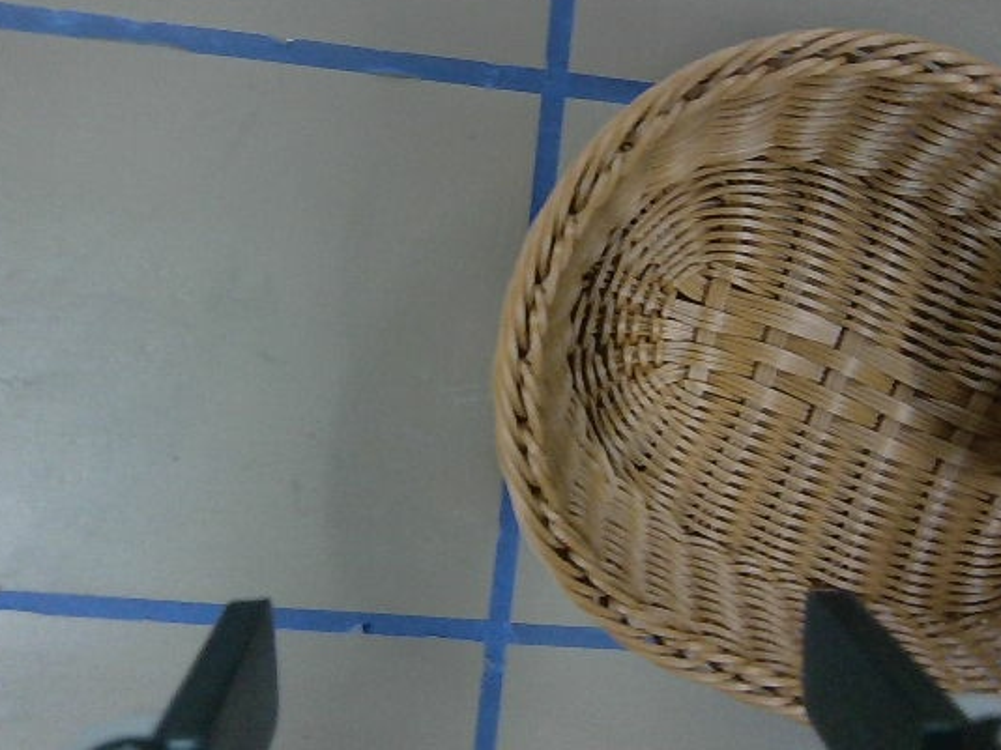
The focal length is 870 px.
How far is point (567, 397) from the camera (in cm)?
35.1
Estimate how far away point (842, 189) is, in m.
0.355
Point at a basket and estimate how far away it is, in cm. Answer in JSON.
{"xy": [784, 315], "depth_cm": 35.7}
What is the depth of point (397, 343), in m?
0.361
